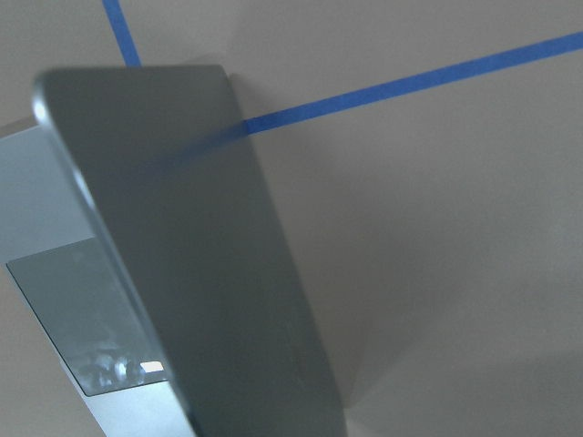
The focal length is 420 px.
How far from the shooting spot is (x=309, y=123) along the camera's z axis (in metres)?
0.281

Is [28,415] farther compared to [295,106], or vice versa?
[28,415]

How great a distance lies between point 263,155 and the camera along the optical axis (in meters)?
0.290

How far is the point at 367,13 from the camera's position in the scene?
0.254 m

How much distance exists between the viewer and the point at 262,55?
10.52 inches

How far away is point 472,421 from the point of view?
1.185ft

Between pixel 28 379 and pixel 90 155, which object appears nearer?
pixel 90 155

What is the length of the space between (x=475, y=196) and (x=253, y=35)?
181mm

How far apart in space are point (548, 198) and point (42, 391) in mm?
450

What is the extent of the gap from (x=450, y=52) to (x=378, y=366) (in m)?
0.242

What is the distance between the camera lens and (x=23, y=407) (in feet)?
1.300

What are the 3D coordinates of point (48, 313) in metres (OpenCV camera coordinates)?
(-0.199, 0.077, 0.346)

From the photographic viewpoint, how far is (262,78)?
0.893 feet

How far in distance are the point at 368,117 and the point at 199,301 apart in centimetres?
17.7

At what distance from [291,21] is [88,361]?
31.6 cm

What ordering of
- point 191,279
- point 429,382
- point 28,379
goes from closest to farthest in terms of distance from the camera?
point 191,279 → point 429,382 → point 28,379

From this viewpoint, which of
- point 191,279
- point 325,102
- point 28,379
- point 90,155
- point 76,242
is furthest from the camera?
point 28,379

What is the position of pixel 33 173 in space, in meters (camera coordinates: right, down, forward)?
(-0.184, -0.033, 0.301)

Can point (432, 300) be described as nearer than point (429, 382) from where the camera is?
Yes

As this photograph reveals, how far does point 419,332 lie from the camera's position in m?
0.332

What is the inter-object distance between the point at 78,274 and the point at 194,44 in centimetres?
19.5

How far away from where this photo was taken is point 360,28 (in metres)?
0.257

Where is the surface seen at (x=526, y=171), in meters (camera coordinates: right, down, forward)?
(0.157, -0.032, 0.281)
